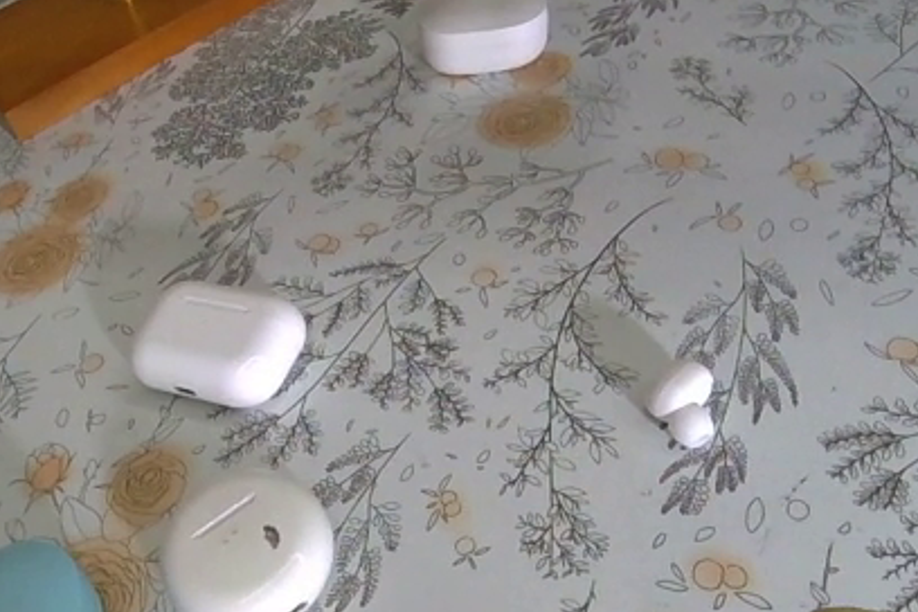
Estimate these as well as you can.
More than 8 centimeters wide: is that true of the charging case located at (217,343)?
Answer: No.
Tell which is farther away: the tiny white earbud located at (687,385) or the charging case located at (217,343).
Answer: Comparing the charging case located at (217,343) and the tiny white earbud located at (687,385), the more distant object is the charging case.
